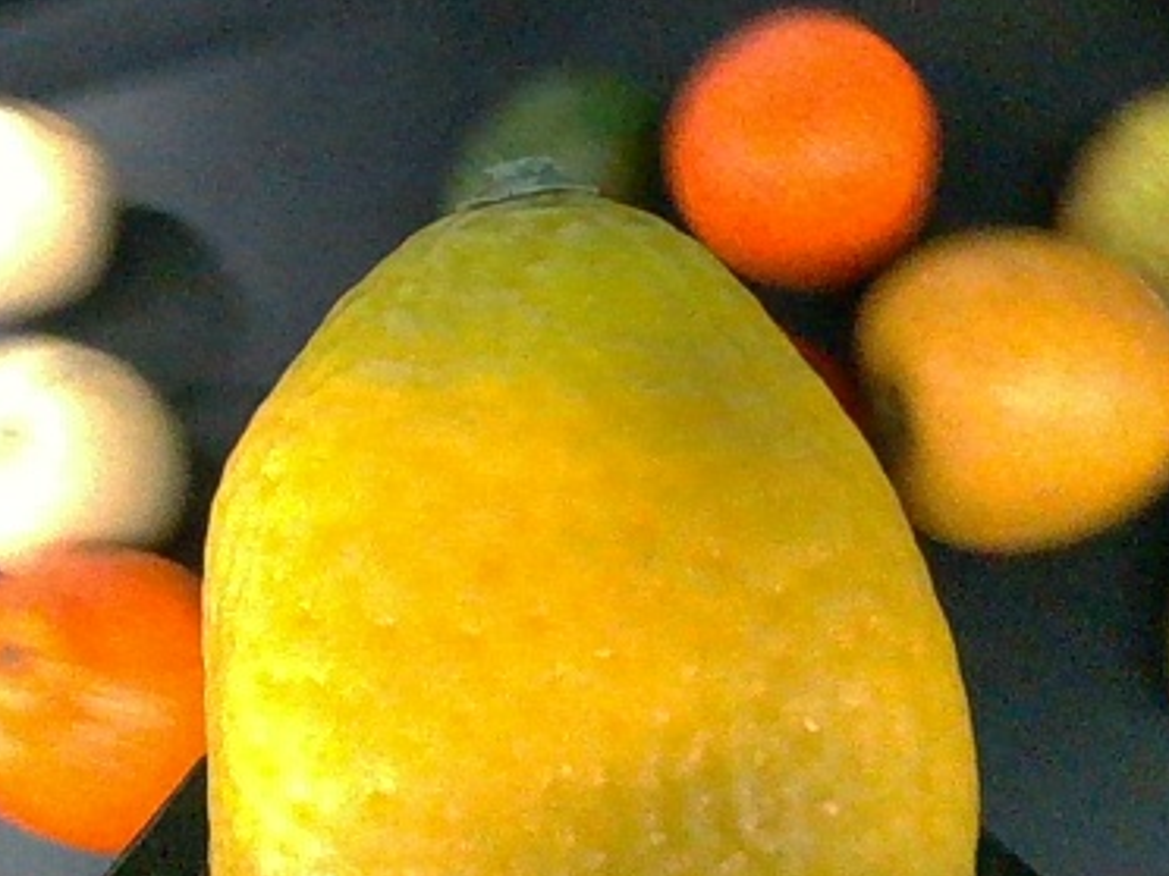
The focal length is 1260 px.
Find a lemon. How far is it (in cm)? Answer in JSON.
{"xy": [589, 758], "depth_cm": 6.4}
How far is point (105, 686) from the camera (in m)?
0.355
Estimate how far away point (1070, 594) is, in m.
0.351
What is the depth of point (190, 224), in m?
0.504
